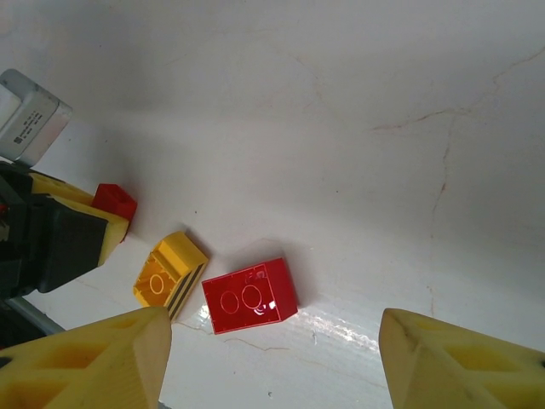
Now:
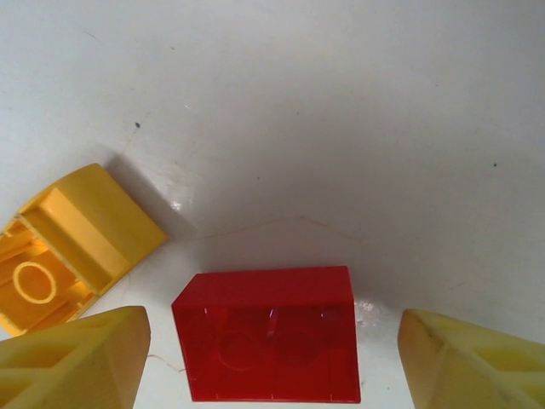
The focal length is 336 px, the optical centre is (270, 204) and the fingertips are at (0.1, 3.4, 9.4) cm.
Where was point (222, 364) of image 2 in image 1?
[224, 310]
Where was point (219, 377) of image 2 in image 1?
[224, 319]
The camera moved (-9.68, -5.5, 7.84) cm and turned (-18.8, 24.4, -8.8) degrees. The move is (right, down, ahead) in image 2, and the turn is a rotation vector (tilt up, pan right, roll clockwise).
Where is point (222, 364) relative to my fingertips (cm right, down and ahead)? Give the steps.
Match in image 1: (224, 310)
Lens distortion: small
Without the rotation = (224, 310) rotated by (18.8, -24.4, 8.8) degrees = (54, 182)
Parallax in y = 182 - 364 = -182 px
Pixels from centre = 182 - 204 = -22 px
Depth = (focal length * move down - pixels from centre * move ahead) / parallax = (336 * (-5.5) - (-22) * 7.84) / (-182) = (-1848 - (-172.48)) / (-182) = -1675.52 / (-182) = 9.2 cm
Right of the camera = (x - centre x) * depth / focal length = (222 - 270) * 9.2 / 336 = -1.3 cm
Down from the camera = (y - centre y) * depth / focal length = (364 - 204) * 9.2 / 336 = 4.4 cm
From the fingertips = (right, down, depth) - fingertips = (-1.3, 4.4, 9.2) - (0.1, 3.4, 9.4) = (-1.4, 1.0, -0.2) cm
Would closing now pinch that exact spot? yes
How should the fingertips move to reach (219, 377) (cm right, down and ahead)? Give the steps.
Match in image 1: (224, 319)
Lens distortion: small
Without the rotation = (224, 319) rotated by (18.8, -24.4, 8.8) degrees = (54, 191)
Parallax in y = 191 - 377 = -186 px
Pixels from centre = 191 - 204 = -13 px
Depth = (focal length * move down - pixels from centre * move ahead) / parallax = (336 * (-5.5) - (-13) * 7.84) / (-186) = (-1848 - (-101.92)) / (-186) = -1746.08 / (-186) = 9.4 cm
Right of the camera = (x - centre x) * depth / focal length = (219 - 270) * 9.4 / 336 = -1.4 cm
Down from the camera = (y - centre y) * depth / focal length = (377 - 204) * 9.4 / 336 = 4.8 cm
From the fingertips = (right, down, depth) - fingertips = (-1.4, 4.8, 9.4) - (0.1, 3.4, 9.4) = (-1.5, 1.4, 0.0) cm
Would closing now pinch that exact spot? maybe
